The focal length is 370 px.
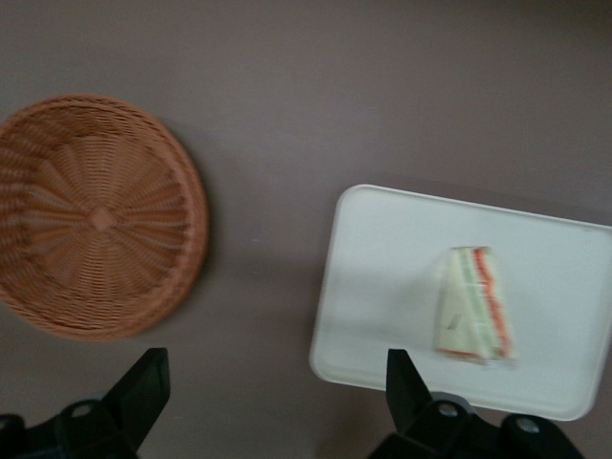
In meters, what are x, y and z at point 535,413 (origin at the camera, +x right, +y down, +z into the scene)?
(0.308, 0.243, 0.499)

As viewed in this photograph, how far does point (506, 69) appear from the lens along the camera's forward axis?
45.8 centimetres

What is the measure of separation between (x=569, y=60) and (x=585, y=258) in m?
0.25

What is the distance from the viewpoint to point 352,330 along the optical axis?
19.49 inches

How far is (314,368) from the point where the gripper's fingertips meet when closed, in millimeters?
363

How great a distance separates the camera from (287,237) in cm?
48.6

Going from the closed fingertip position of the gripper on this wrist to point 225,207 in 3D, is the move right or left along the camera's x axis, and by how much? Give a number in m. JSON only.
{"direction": "left", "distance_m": 0.097}

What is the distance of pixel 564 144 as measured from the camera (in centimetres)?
46.5

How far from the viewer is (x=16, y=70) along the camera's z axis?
1.555 ft

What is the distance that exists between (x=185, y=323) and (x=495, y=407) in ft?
1.43

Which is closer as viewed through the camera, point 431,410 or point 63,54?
point 431,410

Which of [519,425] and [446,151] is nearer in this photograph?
[519,425]

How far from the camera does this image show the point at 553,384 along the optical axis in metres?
0.49

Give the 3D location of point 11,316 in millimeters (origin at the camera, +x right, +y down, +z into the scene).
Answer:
(-407, 113, 506)

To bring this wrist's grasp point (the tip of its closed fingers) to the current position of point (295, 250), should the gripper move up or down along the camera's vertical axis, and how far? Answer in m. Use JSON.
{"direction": "up", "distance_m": 0.032}

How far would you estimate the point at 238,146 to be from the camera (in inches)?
18.73

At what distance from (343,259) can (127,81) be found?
0.36 m

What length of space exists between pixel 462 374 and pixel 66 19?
2.262ft

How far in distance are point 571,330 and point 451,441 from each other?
20.10 inches

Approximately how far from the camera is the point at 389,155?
47.2 centimetres

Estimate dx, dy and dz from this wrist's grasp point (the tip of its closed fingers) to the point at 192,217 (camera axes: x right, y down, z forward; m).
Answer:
(-0.122, -0.072, 0.265)

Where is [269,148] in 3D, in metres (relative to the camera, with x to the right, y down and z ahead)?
(-0.051, -0.110, 0.475)

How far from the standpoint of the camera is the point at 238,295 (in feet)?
1.62

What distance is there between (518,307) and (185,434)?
0.49m
